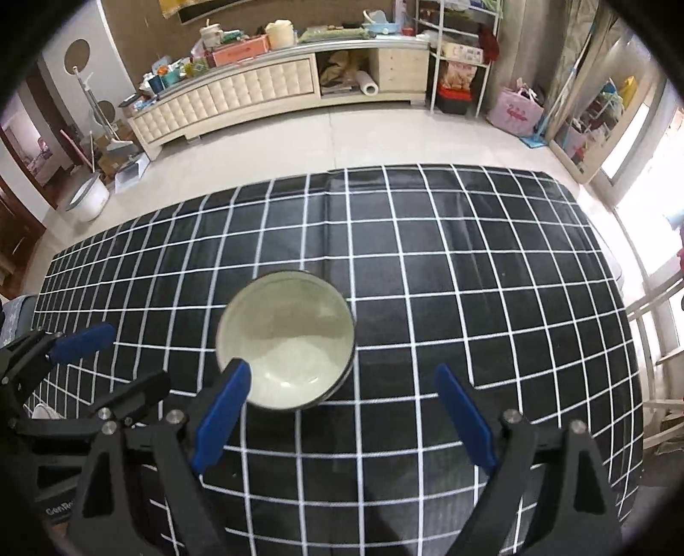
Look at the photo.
- depth to the surface at (513, 178): 12.2 inches
- distance the surface at (143, 330) to the surface at (198, 104): 56.1 inches
- viewer distance to the surface at (162, 344): 9.5 inches
- estimated depth of the surface at (370, 92): 43.4 inches
- the surface at (426, 388) range from camera: 8.2 inches
- the surface at (311, 494) z distance from camera: 6.8 inches
- farther from viewpoint the surface at (198, 104) vs the surface at (143, 330): the surface at (198, 104)
- dist the surface at (311, 494) to the surface at (426, 388): 5.5 inches
